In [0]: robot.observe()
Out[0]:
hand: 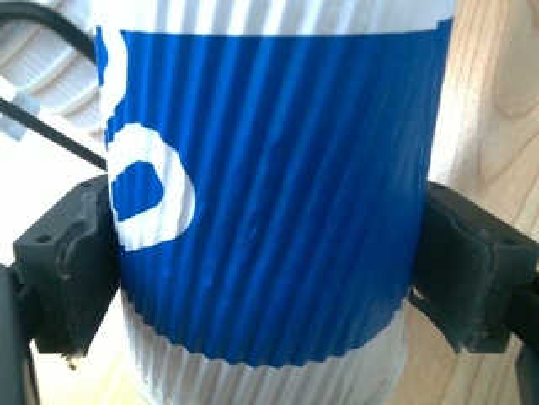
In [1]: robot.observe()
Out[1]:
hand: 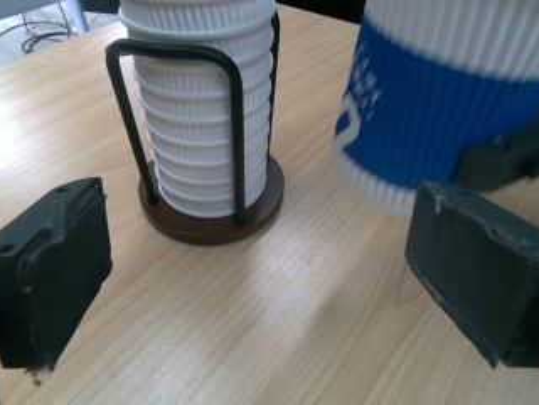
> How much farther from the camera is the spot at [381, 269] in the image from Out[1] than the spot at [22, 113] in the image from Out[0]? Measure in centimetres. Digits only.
8.0
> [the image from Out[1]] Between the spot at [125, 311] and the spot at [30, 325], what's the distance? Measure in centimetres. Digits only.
15.3
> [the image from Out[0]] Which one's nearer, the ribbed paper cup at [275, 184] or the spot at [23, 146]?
ribbed paper cup at [275, 184]
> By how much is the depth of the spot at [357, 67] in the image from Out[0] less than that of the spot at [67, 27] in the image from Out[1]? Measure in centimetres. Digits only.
187.6
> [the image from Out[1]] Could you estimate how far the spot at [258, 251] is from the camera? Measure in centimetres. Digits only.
24.1
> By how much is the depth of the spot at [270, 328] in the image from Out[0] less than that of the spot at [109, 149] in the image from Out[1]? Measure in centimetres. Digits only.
24.1
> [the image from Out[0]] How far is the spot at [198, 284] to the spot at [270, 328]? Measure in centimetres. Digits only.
1.5
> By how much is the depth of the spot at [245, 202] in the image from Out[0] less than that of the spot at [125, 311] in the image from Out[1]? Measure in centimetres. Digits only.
14.9
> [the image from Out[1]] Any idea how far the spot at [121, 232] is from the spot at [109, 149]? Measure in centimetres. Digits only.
9.8
